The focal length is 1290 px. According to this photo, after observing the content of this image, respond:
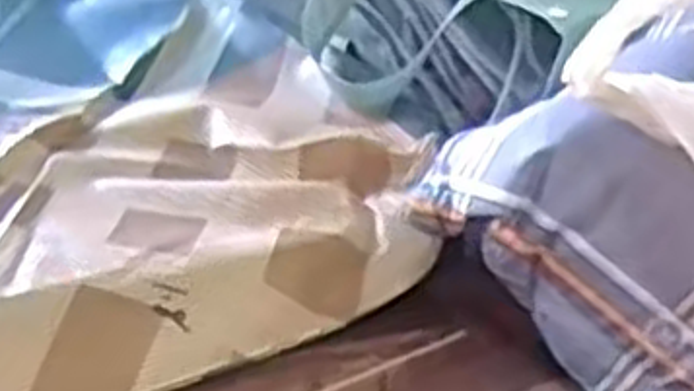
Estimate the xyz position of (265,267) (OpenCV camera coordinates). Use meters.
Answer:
(-0.045, 0.039, 0.707)

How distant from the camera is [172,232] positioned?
2.360ft

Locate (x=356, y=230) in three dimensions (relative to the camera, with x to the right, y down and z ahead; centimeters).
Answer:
(0.5, 2.0, 75.3)

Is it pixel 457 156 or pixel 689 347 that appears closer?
pixel 689 347

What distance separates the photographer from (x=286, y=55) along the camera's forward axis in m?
0.912

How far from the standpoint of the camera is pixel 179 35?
0.940 meters

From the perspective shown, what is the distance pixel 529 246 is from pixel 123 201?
235mm

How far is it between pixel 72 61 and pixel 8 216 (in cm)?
22.8

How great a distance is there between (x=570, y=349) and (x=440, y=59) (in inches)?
9.23

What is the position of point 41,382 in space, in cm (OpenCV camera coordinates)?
(-14.5, 8.9, 60.8)

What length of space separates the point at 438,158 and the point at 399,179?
0.043m

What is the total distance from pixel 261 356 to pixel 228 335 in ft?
0.069

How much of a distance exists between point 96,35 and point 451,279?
0.325 meters

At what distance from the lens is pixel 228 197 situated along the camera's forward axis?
76.6 cm

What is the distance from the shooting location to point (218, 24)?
953mm

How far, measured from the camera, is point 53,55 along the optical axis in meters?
0.910

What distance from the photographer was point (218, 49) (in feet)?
3.078

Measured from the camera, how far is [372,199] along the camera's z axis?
2.534ft

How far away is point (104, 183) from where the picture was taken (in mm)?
764
